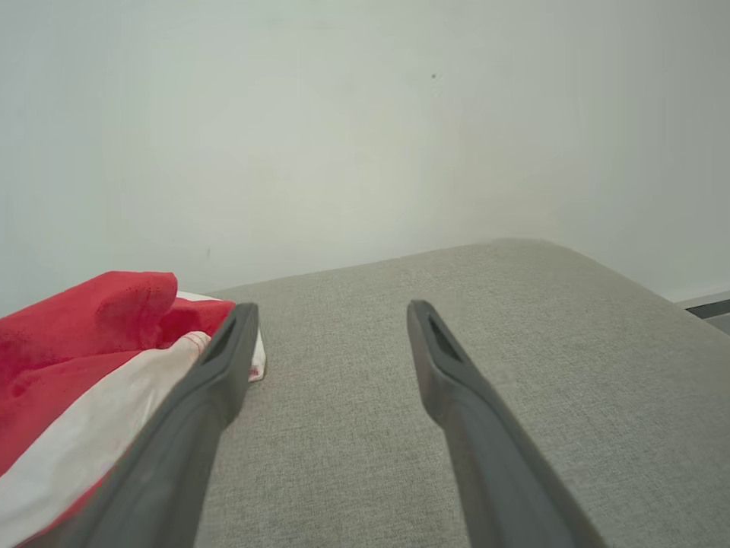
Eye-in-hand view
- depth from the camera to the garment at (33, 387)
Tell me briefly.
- The scene depth at the garment at (33, 387) is 18.3 centimetres.
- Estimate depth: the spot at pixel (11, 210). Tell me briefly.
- The spot at pixel (11, 210) sits 53.1 centimetres from the camera.
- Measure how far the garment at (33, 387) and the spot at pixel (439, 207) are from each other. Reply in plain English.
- Straight-line distance, the garment at (33, 387) to the spot at pixel (439, 207): 56.2 centimetres.
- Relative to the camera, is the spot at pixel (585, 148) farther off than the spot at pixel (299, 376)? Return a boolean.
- true
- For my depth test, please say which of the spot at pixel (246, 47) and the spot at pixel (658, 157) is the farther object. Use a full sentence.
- From the camera's viewpoint, the farther of the spot at pixel (246, 47) and the spot at pixel (658, 157) is the spot at pixel (658, 157).
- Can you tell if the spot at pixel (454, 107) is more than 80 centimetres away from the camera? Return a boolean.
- false
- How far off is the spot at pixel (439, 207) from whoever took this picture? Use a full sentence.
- The camera is separated from the spot at pixel (439, 207) by 62.8 centimetres.
